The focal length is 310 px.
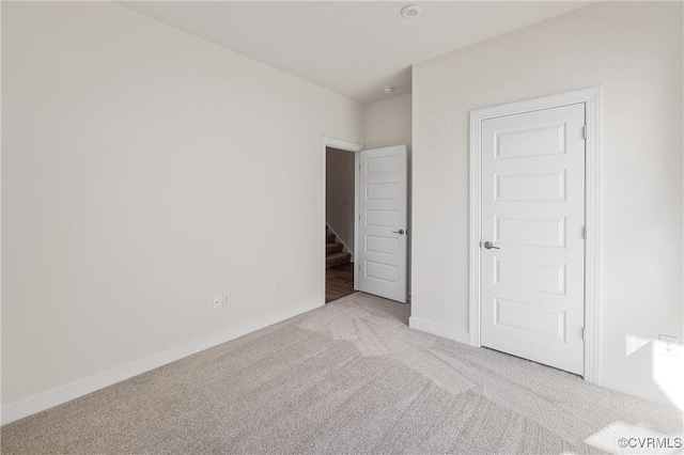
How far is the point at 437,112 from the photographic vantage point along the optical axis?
3049mm

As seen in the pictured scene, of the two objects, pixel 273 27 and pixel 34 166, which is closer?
pixel 34 166

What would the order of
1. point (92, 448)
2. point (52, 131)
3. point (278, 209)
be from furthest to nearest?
point (278, 209) → point (52, 131) → point (92, 448)

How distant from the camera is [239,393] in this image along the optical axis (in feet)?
7.02

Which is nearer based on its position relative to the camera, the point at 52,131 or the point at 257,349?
the point at 52,131

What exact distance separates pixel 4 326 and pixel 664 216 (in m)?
4.18

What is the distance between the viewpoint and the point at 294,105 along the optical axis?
3.54 meters

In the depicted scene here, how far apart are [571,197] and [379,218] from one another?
7.53ft

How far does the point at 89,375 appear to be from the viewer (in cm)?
218

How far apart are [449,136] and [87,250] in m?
3.12

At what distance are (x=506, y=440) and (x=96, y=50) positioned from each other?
3.60 metres

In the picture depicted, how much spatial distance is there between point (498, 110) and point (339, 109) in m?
2.11

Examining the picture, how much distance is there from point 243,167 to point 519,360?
306cm

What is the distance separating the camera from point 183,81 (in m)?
2.62

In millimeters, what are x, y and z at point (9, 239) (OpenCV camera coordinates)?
(-2003, 74, 1854)

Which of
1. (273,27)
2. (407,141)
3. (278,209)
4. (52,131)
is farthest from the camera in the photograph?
(407,141)

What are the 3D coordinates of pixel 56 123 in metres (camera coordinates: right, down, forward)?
(-1.86, -0.68, 2.00)

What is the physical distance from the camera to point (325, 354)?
2699 millimetres

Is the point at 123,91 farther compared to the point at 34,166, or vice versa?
the point at 123,91

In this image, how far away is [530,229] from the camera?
2521mm

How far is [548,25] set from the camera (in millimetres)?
2408

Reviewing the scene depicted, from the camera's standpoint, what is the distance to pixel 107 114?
2221mm

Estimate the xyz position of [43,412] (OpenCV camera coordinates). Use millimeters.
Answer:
(-1896, 1177, 1955)
